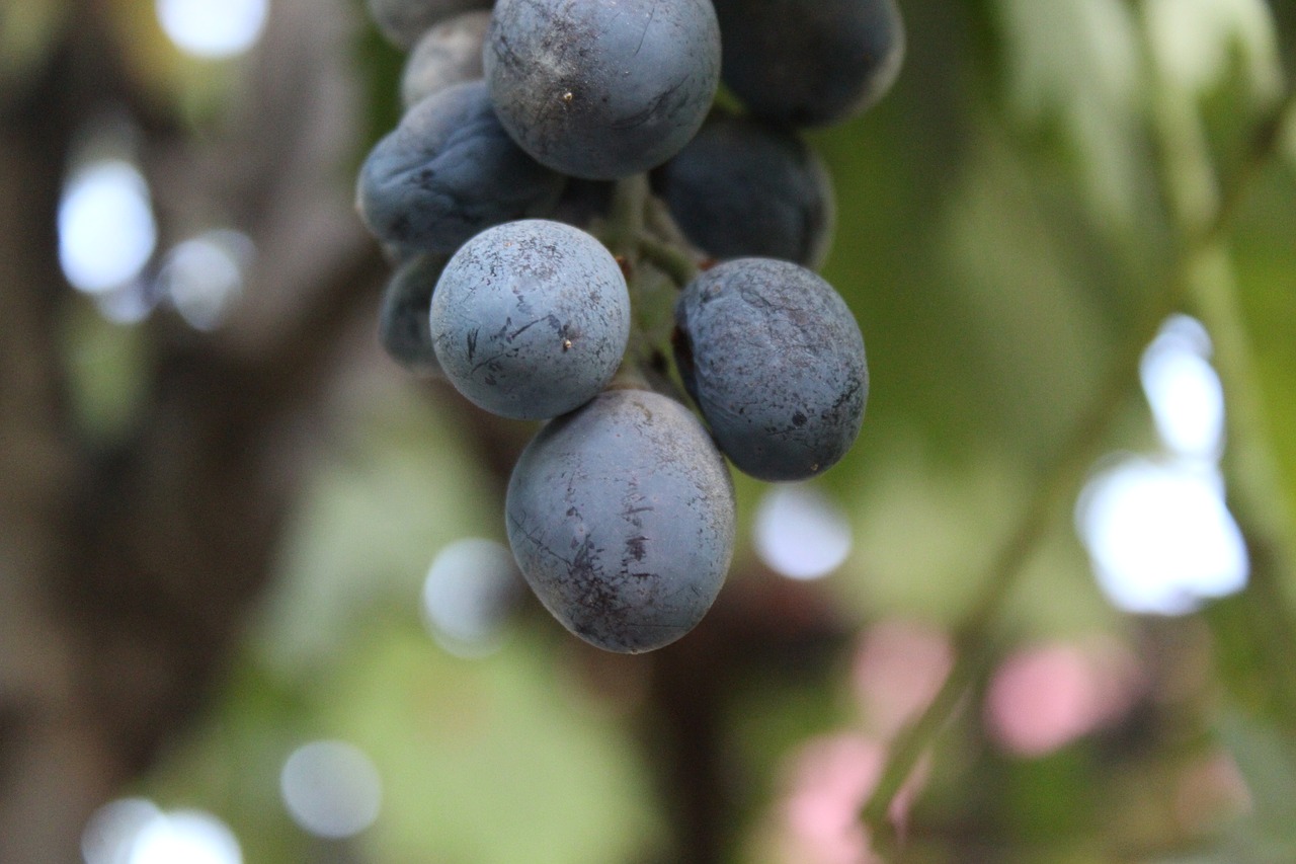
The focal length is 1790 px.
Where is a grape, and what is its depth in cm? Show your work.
Location: (624, 521)
Edge pixels: (614, 391), (634, 650)
Apparent size = sqrt((634 - 614)^2 + (650 - 391)^2) = 260 px
Physical size: about 1.9 cm
Distance from the camera = focal length * physical size / apparent size = 1790 * 1.9 / 260 = 13.1 cm
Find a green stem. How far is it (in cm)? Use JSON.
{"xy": [626, 216], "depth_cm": 15.0}
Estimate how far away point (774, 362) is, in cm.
13.5
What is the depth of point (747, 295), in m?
0.137
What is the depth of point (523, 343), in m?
0.129
